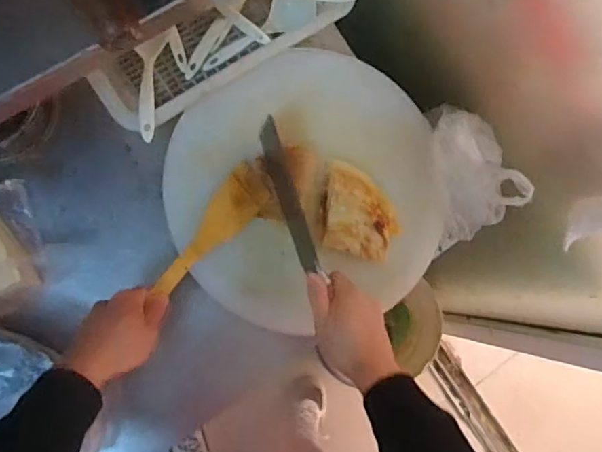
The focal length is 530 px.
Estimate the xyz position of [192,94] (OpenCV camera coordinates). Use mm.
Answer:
(-132, -159, 644)

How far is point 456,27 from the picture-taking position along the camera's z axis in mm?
677

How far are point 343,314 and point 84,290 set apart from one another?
33.5 centimetres

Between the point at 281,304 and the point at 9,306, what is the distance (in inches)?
12.69

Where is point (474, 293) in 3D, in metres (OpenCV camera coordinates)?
(0.343, 0.133, 1.050)

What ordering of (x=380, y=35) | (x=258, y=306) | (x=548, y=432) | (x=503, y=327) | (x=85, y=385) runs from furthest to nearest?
1. (x=548, y=432)
2. (x=503, y=327)
3. (x=380, y=35)
4. (x=258, y=306)
5. (x=85, y=385)

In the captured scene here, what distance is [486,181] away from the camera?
28.85 inches

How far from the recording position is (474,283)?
3.387 ft

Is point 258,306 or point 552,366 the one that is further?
point 552,366

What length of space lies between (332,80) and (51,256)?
42.0 centimetres

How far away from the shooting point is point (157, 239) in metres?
0.701

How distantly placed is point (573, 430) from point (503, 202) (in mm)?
1300

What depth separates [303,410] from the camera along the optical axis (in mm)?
1391

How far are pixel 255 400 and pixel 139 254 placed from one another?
2.751ft

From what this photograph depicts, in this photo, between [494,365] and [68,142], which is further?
[494,365]

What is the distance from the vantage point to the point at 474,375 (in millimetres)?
1731

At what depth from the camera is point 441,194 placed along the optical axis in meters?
0.712

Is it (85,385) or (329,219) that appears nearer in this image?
(85,385)

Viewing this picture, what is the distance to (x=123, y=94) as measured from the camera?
721mm

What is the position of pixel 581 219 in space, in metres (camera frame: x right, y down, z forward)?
(0.301, -0.007, 0.571)

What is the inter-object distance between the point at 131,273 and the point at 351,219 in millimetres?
295

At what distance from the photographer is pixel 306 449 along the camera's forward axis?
1.365 meters

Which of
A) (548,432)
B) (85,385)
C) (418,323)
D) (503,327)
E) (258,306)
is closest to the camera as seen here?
(85,385)
